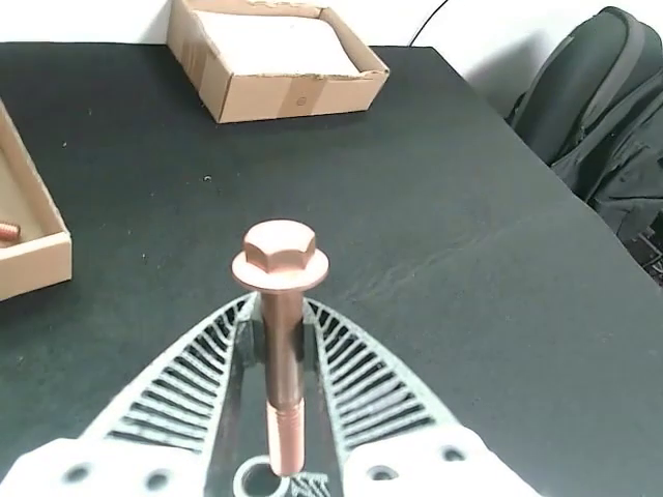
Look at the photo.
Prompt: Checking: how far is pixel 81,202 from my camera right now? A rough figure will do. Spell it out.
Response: thirty-five centimetres

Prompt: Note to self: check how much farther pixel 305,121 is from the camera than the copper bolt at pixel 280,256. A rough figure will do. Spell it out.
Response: forty-two centimetres

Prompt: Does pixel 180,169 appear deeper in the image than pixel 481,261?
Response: no

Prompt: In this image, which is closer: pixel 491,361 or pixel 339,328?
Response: pixel 339,328

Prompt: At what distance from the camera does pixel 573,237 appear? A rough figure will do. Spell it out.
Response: sixty-two centimetres

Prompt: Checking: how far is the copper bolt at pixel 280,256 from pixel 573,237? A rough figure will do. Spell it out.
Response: sixty-one centimetres

